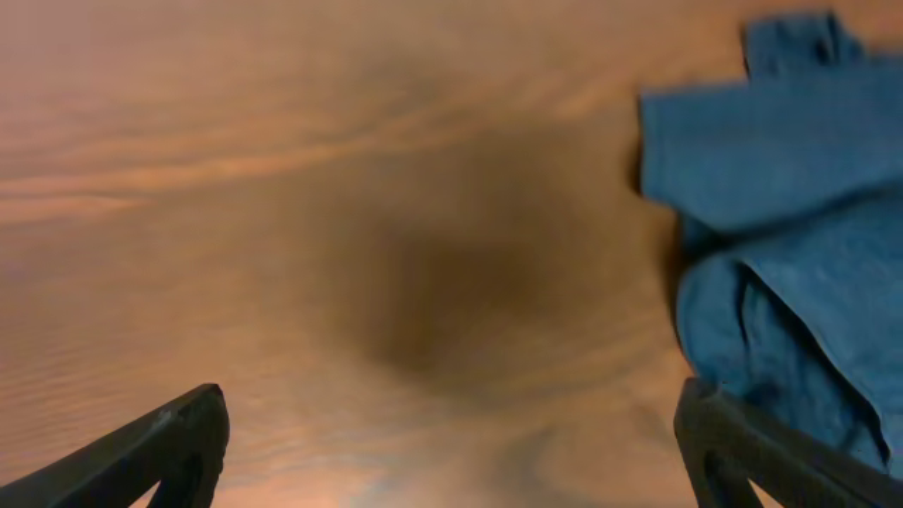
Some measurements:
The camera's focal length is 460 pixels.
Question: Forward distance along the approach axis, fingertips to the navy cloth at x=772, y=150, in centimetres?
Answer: About 18.4 centimetres.

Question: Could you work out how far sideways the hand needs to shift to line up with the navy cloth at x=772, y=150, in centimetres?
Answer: Right by 18.1 centimetres.

